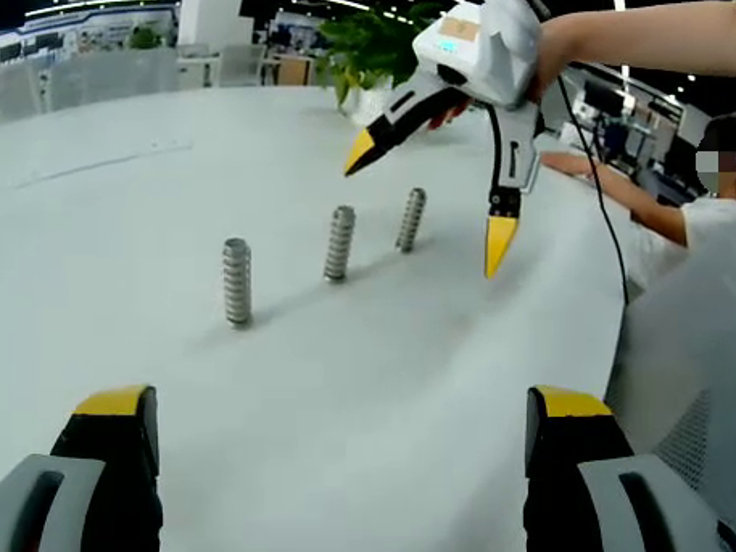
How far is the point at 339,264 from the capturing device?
0.247 meters

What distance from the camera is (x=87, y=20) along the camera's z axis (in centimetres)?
267.7

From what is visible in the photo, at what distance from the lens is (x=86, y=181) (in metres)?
0.309

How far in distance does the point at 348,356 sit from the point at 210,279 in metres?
0.116

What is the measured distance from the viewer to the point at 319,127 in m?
0.637

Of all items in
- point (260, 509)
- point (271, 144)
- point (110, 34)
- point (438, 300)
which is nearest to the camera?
point (260, 509)

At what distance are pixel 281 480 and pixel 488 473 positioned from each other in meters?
0.105

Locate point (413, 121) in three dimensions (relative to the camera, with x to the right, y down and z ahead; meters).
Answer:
(0.041, -0.131, 0.268)

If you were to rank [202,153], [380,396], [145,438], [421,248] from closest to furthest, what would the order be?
[145,438] < [380,396] < [421,248] < [202,153]

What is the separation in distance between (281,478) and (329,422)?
4.0 centimetres

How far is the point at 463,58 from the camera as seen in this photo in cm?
16.6

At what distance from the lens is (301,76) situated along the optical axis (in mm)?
3723

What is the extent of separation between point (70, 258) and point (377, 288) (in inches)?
10.33

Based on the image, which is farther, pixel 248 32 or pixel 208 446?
pixel 248 32

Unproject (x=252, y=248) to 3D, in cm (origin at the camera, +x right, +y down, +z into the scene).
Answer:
(-9.6, -2.2, 27.0)

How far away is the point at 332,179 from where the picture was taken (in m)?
0.417

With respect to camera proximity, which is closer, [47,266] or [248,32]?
[47,266]

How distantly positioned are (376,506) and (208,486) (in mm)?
76

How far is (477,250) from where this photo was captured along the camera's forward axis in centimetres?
34.0

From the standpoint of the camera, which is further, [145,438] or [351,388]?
[351,388]

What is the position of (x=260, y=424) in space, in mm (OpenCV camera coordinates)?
(-52, 76, 155)

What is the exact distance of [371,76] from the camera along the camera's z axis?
0.613 meters

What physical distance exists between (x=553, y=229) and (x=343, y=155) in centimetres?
33.7
